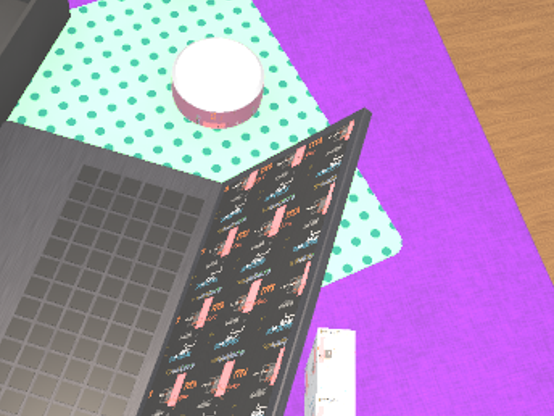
The distance from the can at (218, 83) to the spot at (152, 299) is eight inches.
The distance from the spot at (206, 226) to the box at (329, 395) is eight inches.
The distance from the spot at (55, 108) to the laptop at (110, 331) is nine inches.
The distance from the spot at (108, 268) to the spot at (385, 287) is nine inches.
